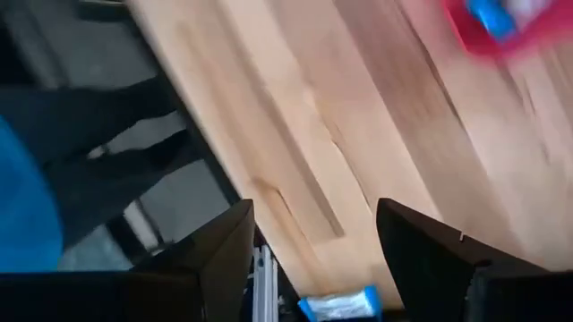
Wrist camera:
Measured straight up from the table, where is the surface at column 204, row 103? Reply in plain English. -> Relative to the table, the height of the surface at column 204, row 103 is 0.0 cm.
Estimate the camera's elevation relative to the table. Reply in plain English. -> The lens's height over the table is 24.5 cm.
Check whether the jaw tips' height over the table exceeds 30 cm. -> no
